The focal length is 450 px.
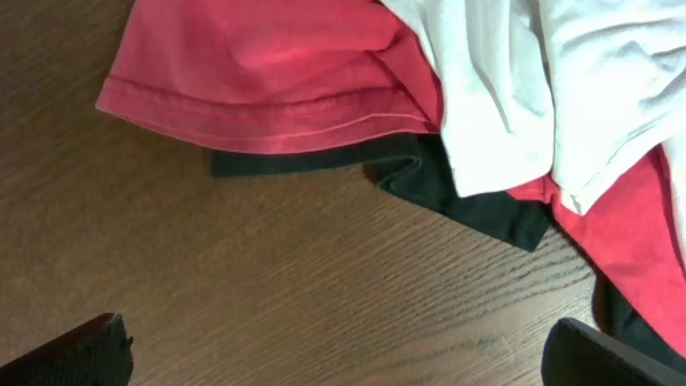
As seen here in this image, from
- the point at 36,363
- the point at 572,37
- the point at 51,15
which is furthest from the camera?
the point at 51,15

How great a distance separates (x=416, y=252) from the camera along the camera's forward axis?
8.26 inches

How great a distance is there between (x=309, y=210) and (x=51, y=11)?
14.9cm

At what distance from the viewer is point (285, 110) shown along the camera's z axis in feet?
0.646

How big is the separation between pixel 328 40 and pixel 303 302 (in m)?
0.118

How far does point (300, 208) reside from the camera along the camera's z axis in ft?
0.679

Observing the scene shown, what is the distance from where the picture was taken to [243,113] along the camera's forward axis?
0.649ft

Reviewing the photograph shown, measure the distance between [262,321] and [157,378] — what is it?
58 millimetres

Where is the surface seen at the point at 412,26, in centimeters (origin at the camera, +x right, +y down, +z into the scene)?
(2.8, -6.7, 17.9)

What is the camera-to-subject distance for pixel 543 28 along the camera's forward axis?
0.172 meters

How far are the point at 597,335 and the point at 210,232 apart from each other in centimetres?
16.6

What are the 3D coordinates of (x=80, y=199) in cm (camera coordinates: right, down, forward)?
(-12.2, 0.3, 20.5)

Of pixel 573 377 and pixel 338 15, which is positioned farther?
pixel 338 15

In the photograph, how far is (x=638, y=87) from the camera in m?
0.175

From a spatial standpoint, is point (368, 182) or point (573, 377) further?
point (368, 182)

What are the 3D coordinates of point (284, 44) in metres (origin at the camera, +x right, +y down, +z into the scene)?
(-0.025, -0.063, 0.186)

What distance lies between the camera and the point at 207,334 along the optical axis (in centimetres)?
21.2

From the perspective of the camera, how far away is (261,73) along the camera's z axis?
195 millimetres

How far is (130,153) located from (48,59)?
0.186 ft

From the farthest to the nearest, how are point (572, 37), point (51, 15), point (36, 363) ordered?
point (51, 15)
point (572, 37)
point (36, 363)

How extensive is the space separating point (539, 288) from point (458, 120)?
9.2 centimetres

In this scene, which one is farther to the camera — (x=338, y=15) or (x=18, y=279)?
(x=18, y=279)

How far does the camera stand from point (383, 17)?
18.0 cm
